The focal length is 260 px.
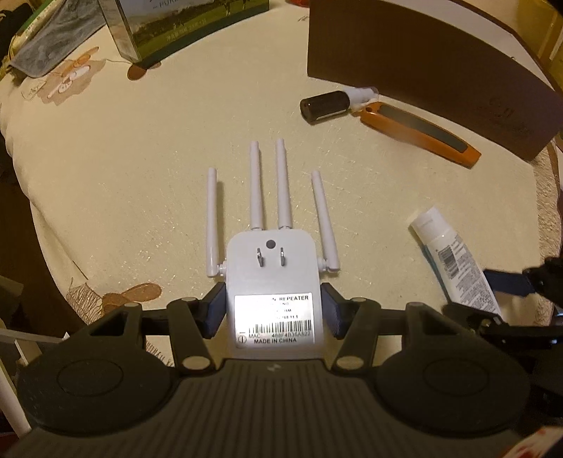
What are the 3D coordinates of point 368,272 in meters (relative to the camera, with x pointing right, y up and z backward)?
(0.073, -0.037, -0.190)

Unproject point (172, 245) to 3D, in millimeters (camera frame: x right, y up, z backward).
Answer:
(-83, -17, -205)

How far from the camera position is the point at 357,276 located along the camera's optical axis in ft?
0.62

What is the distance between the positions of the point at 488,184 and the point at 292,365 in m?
0.29

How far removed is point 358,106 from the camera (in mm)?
244

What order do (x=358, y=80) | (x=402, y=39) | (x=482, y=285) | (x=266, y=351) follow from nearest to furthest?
(x=266, y=351), (x=482, y=285), (x=402, y=39), (x=358, y=80)

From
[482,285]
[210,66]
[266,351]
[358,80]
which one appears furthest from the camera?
[210,66]

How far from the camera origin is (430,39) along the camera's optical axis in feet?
0.58

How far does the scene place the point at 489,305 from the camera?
157 mm

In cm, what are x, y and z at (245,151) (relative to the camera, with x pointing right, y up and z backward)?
(-2.7, 6.8, -23.9)

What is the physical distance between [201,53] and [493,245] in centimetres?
44.5

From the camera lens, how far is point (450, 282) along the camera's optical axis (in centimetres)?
17.1

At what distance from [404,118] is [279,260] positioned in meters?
0.20

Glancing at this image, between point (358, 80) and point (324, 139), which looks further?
point (358, 80)

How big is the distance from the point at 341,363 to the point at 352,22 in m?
0.28

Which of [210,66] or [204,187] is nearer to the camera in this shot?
[204,187]

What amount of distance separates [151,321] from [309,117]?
226mm

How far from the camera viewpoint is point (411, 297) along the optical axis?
18.0 cm

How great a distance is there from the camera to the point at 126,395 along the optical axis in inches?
1.70

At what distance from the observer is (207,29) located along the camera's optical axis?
34.0 centimetres

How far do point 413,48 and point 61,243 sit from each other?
42.3cm

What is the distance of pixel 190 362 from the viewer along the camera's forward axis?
0.06 metres

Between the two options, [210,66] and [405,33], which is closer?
[405,33]
